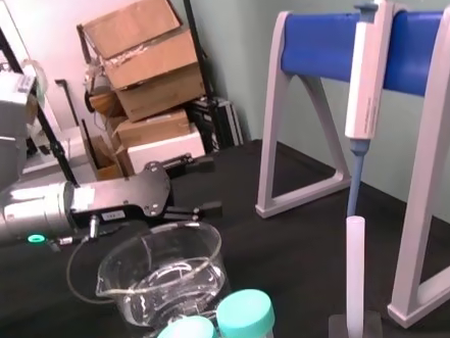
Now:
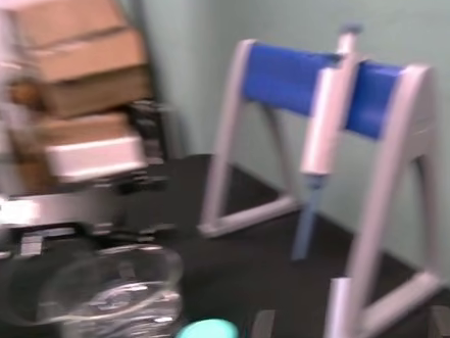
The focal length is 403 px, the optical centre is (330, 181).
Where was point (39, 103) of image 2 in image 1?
[114, 110]
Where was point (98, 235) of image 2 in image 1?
[150, 216]
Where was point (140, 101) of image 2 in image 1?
[199, 99]
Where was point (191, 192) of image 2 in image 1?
[244, 176]
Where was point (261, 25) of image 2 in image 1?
[305, 6]
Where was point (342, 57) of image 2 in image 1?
[374, 8]
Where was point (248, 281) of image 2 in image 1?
[299, 258]
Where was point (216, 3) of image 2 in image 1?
out of view
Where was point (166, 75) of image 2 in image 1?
[221, 70]
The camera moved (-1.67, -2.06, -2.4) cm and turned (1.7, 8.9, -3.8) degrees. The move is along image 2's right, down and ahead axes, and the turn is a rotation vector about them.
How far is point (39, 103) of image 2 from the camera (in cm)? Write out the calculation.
Same point in image 1: (114, 110)
Lens distortion: small
With the camera's turn undone = (114, 110) rotated by (-1.7, -8.9, 3.8) degrees = (33, 98)
Shift in x = 33 - 39 = -6 px, too small to triangulate
Estimated depth ≈ 179.9 cm
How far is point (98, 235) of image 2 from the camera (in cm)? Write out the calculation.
Same point in image 1: (150, 216)
Lens distortion: small
With the camera's turn undone = (150, 216) rotated by (-1.7, -8.9, 3.8) degrees = (65, 216)
Shift in x = 65 - 98 = -33 px
Pixels from centre = 65 - 330 = -265 px
Depth = (focal length · move right - pixels from centre · move ahead) / shift = (403 · (-1.67) - (-265) · (-2.4)) / (-33) = (-673.01 - 636) / (-33) = -1309.01 / (-33) = 39.7 cm
